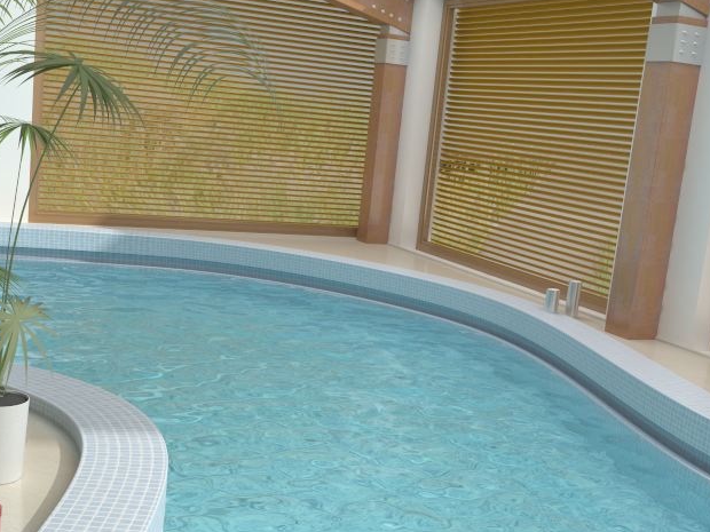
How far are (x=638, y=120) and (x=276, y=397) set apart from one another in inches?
150

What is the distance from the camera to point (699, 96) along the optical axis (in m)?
7.99

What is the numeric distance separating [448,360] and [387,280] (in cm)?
221

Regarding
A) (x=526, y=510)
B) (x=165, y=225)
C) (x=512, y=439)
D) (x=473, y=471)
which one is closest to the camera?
(x=526, y=510)

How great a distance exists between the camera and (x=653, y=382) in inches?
254

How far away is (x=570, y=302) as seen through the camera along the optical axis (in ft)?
29.2

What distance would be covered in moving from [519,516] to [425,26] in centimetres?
828

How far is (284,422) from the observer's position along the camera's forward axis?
19.5 ft

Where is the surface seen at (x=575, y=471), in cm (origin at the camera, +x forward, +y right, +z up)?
(560, 122, -115)

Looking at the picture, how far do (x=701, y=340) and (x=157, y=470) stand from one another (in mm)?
5304

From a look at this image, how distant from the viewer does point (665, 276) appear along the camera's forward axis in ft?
27.0

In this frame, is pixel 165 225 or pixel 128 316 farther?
pixel 165 225

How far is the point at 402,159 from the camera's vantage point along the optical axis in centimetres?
1248

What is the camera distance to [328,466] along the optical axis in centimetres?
529

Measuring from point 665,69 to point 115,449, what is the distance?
18.0ft

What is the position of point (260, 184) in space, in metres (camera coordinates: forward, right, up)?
(18.55, -1.72, 1.47)

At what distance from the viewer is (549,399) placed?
23.2ft

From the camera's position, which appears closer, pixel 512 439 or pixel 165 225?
pixel 512 439

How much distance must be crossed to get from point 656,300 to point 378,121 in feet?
16.9

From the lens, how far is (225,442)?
550 cm

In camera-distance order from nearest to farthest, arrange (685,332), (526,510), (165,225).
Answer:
1. (526,510)
2. (685,332)
3. (165,225)

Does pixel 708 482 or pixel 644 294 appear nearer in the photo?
pixel 708 482

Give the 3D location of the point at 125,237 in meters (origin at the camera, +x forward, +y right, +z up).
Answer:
(10.73, -2.42, 0.30)
